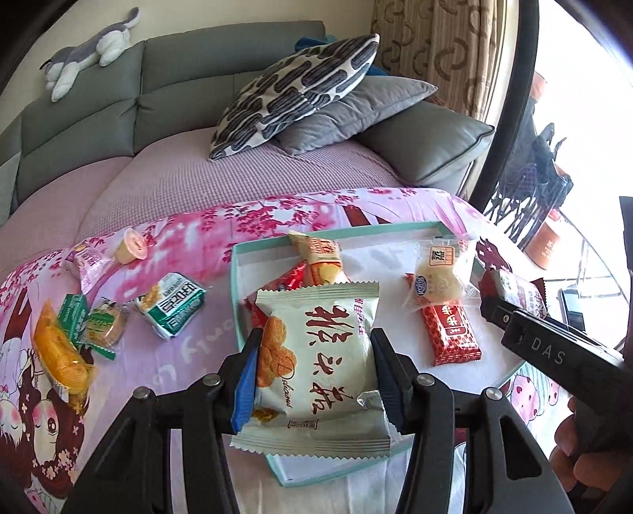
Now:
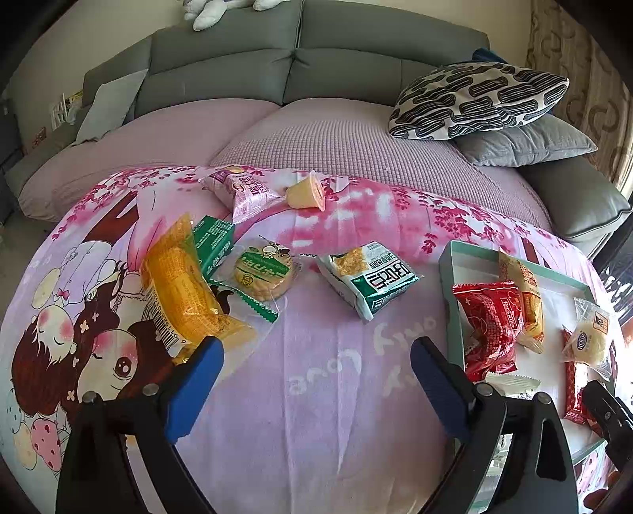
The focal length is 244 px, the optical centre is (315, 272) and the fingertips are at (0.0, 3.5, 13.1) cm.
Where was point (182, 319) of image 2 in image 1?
[60, 374]
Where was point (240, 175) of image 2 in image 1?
[82, 252]
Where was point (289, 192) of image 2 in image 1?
[116, 253]
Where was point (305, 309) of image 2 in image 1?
[134, 343]
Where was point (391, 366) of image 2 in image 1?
[199, 369]
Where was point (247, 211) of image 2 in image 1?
[90, 281]
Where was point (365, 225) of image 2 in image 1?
[174, 258]
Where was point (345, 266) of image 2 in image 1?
[147, 302]
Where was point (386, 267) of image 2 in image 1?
[176, 291]
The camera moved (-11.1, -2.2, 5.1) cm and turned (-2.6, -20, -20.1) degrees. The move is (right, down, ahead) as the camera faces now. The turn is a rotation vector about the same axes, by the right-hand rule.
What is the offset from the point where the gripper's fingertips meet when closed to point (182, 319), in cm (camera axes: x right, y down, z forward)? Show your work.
Same point in image 1: (60, 374)
Lens distortion: too large to triangulate
Estimated depth ~ 13.1 cm
Right of the camera ~ -8.1 cm
Down from the camera ~ 2.9 cm
Offset = (right, down, depth) - fingertips = (-8.1, 2.9, 13.1) - (0.0, 3.5, 13.1) = (-8.1, -0.6, 0.0) cm
Between the fingers? no
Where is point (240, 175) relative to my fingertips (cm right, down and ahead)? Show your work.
Same point in image 1: (82, 252)
Lens distortion: too large to triangulate
Estimated depth ~ 25.0 cm
Right of the camera ~ -8.4 cm
Down from the camera ~ -10.9 cm
Offset = (right, down, depth) - fingertips = (-8.4, -10.9, 25.0) - (0.0, 3.5, 13.1) = (-8.4, -14.4, 11.9) cm
Between the fingers? no
